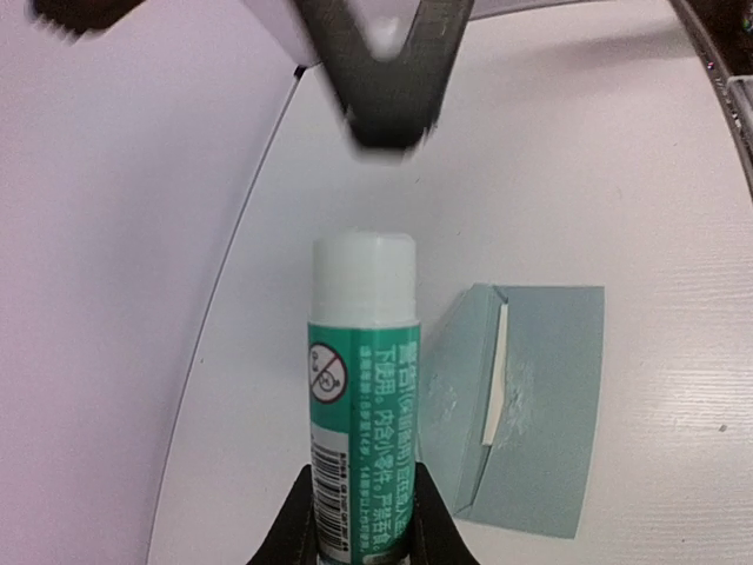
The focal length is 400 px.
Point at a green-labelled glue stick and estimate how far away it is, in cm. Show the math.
Position in the image: (362, 399)
Endpoints: (308, 397), (417, 397)
Apparent span = 417 − 308 = 109 px
True span ≈ 1.7 cm
Depth = focal length × true span / apparent span = 400 × 1.7 / 109 = 6.2 cm
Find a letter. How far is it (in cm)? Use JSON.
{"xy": [497, 379], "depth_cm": 33.8}
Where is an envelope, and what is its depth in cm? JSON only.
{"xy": [542, 399], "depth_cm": 30.9}
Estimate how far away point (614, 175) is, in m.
0.352
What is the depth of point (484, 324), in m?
0.366
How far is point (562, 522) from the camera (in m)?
0.255
